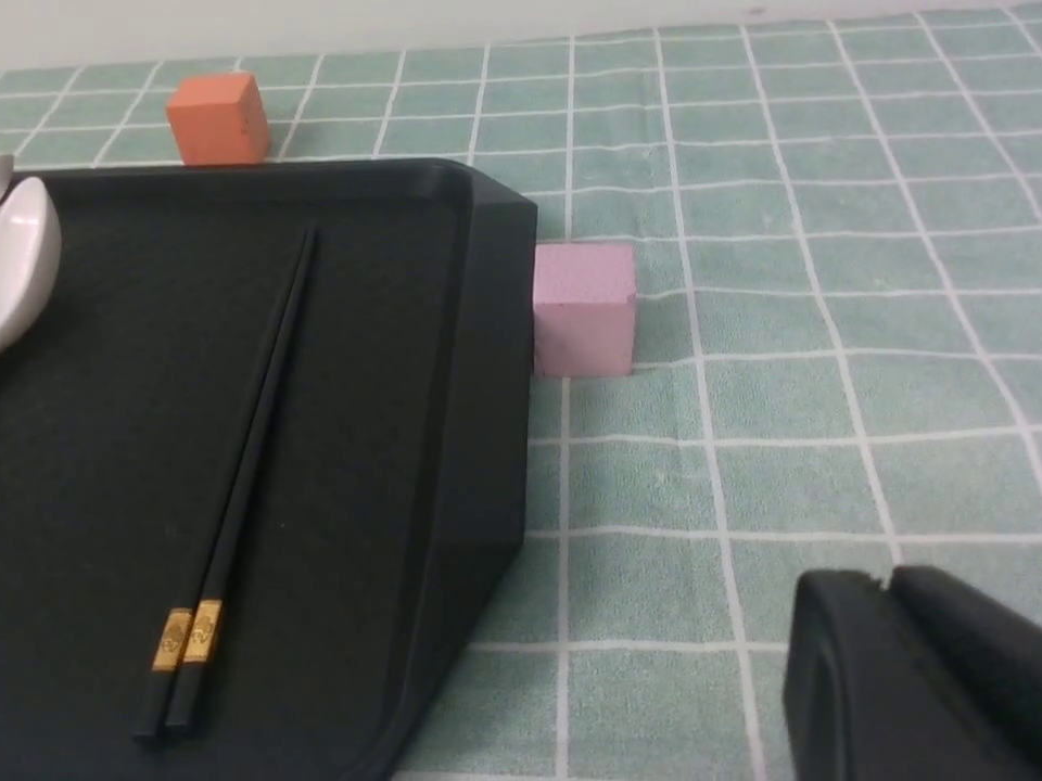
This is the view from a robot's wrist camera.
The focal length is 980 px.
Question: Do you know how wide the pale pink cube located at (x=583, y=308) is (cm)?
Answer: Approx. 3.4 cm

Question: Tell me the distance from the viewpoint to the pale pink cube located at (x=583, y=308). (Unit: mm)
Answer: Approx. 331 mm

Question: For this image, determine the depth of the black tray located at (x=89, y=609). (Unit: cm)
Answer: Approx. 29.5 cm

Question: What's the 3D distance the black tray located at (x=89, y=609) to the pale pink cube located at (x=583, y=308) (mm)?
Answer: Approx. 182 mm

